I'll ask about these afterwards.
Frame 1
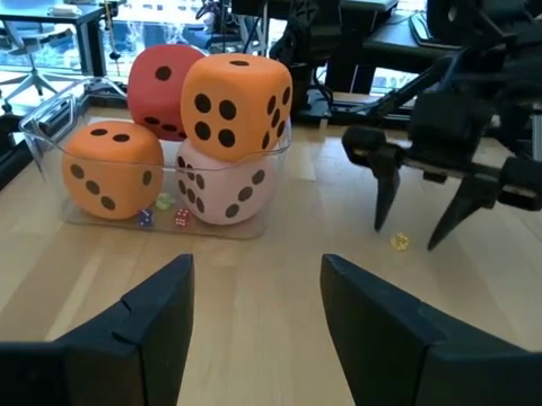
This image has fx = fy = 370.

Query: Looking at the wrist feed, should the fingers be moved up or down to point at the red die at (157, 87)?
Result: up
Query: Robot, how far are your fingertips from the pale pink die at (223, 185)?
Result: 248mm
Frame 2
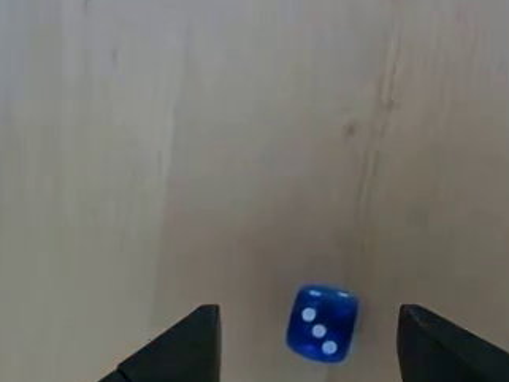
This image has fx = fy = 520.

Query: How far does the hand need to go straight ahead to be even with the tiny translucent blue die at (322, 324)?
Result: 11mm
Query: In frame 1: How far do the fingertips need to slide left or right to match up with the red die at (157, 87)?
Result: left 76mm
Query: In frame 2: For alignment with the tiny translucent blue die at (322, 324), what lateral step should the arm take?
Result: right 5mm
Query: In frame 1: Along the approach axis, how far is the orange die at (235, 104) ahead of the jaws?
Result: 220mm
